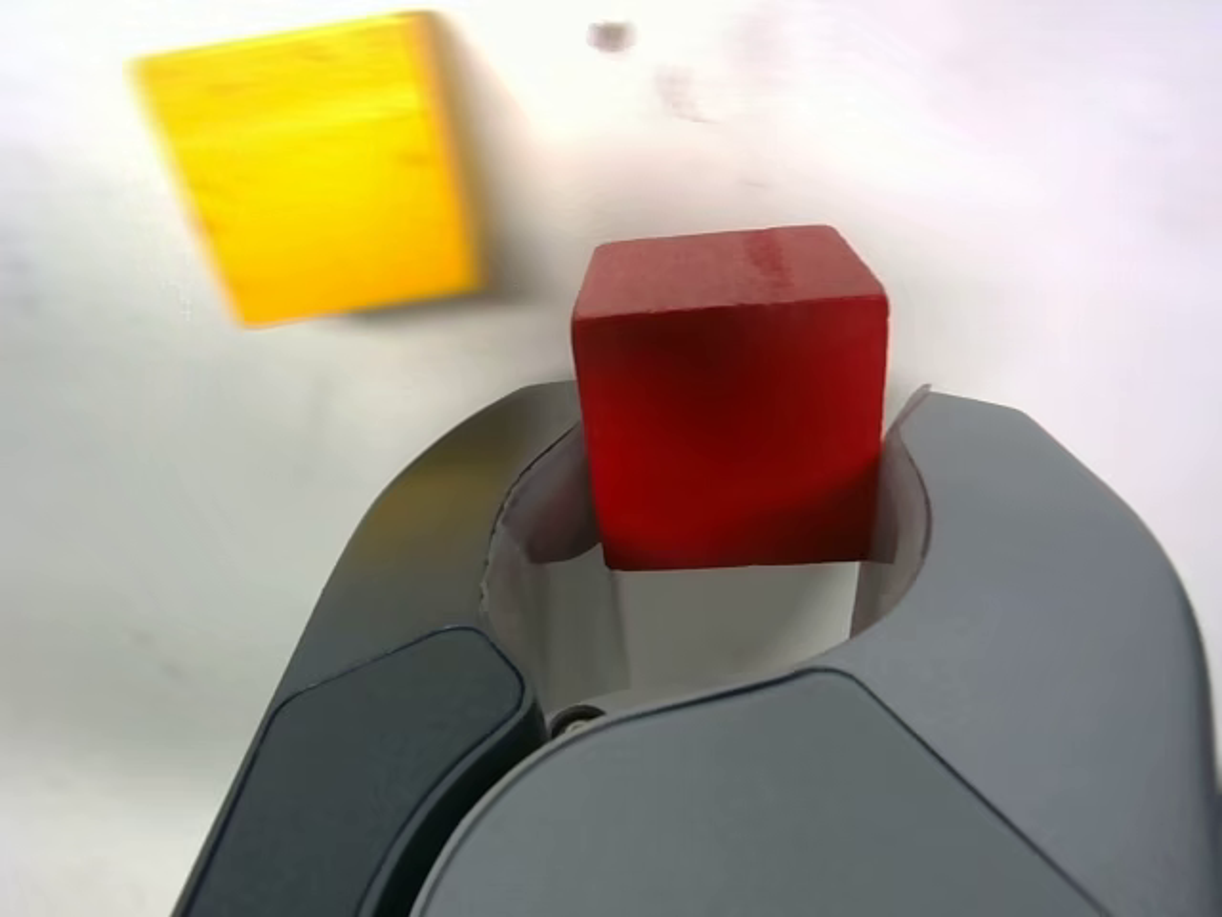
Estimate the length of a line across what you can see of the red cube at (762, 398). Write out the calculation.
Real size ≈ 3.8 cm
Endpoints: (582, 410), (885, 390)
Size in the image = √((885 - 582)² + (410 - 390)²) = 304 px
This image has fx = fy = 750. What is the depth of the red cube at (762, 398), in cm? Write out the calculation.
Distance from the camera = focal length × real size / size in the image = 750 × 3.8 / 304 = 9.4 cm
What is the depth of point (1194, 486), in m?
0.202
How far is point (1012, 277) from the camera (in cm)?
16.7
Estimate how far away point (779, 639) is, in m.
0.216
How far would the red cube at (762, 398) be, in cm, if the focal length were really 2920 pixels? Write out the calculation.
Distance from the camera = focal length × real size / size in the image = 2920 × 3.8 / 304 = 36.5 cm
